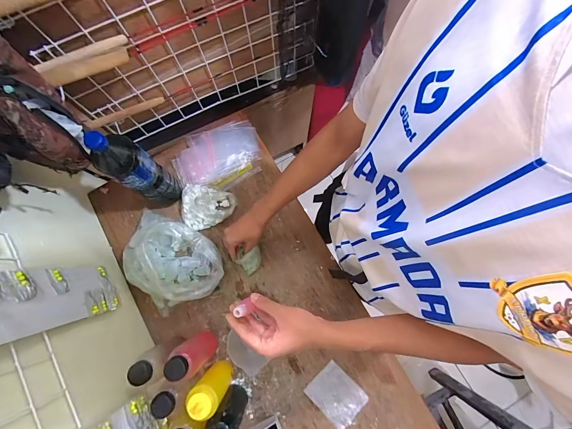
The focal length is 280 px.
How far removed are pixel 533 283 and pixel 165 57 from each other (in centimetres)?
72.6

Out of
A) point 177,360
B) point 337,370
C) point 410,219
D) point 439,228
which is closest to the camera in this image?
point 439,228

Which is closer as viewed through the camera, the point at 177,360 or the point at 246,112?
the point at 177,360

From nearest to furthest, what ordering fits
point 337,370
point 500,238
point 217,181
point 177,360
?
point 500,238 < point 177,360 < point 337,370 < point 217,181

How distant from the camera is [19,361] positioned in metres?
0.388

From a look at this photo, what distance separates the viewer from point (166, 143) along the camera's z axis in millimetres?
905

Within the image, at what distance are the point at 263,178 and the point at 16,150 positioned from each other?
500mm

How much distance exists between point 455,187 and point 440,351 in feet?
0.865

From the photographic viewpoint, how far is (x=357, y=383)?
675 millimetres

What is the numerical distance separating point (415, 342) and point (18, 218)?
0.707m

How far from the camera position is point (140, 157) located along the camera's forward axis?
56.9 cm

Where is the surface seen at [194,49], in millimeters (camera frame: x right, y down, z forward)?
(-205, -369, 636)

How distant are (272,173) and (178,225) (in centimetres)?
28.4

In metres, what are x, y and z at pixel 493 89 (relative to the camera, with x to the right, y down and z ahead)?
(0.151, -0.091, 0.207)

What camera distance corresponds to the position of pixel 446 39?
0.237 meters

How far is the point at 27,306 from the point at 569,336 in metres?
0.606

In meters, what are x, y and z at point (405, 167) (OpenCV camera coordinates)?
(0.127, -0.050, 0.301)

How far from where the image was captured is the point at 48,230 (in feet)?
1.883

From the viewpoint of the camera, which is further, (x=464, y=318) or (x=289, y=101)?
(x=289, y=101)

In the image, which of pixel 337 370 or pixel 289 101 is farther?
pixel 289 101

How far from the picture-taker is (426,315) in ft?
1.149

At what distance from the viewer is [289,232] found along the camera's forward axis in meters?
0.756

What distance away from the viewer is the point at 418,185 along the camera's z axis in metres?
0.294
